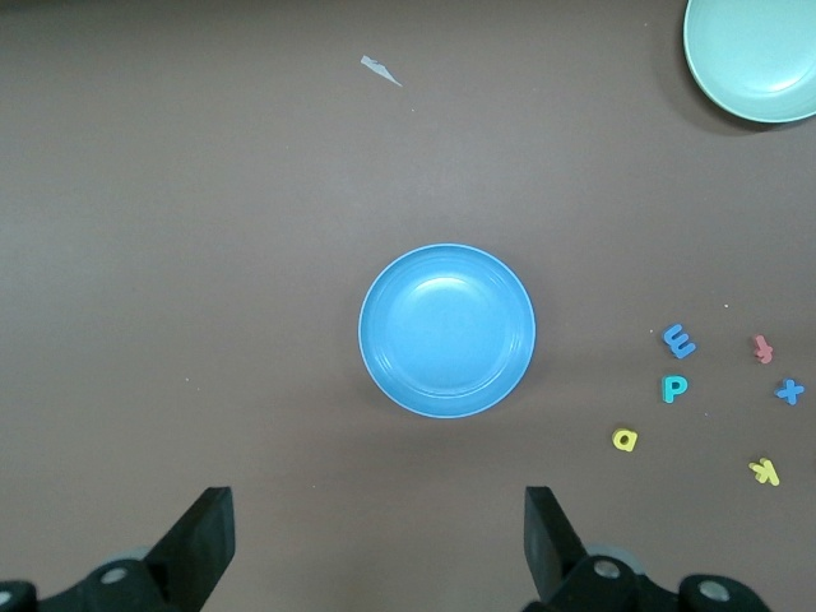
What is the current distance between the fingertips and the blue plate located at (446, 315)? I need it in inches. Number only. 16.3
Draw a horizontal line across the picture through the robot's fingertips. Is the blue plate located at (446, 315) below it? no
